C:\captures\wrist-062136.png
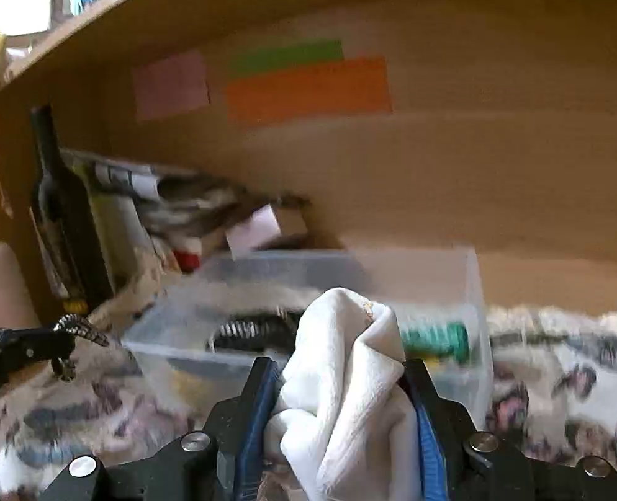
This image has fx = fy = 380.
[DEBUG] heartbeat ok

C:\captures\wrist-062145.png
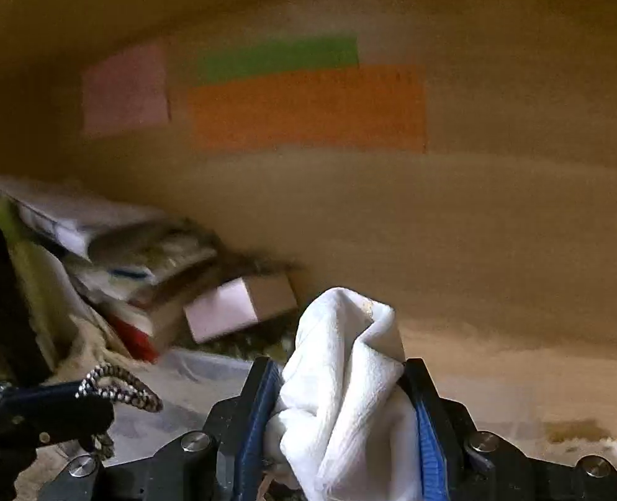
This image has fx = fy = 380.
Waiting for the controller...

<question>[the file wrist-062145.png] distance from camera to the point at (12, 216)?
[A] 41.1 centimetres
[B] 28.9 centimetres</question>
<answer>[B]</answer>
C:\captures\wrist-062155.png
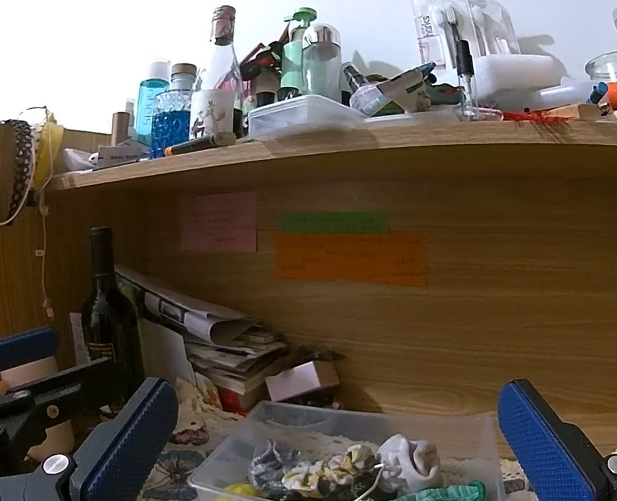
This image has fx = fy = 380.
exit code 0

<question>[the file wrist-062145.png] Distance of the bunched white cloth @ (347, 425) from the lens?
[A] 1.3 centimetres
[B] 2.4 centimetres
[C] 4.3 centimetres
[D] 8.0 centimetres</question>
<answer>[D]</answer>
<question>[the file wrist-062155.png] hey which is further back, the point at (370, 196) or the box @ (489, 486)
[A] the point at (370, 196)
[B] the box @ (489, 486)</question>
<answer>[A]</answer>
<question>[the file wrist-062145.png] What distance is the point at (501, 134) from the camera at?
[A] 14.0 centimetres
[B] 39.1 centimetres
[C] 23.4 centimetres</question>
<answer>[C]</answer>
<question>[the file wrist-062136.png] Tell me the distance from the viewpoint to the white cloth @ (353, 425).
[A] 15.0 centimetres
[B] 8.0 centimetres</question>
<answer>[B]</answer>
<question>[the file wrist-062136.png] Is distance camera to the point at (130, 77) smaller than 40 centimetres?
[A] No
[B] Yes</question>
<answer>[A]</answer>
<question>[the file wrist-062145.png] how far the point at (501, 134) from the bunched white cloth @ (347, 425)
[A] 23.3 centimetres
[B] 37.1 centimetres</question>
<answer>[A]</answer>
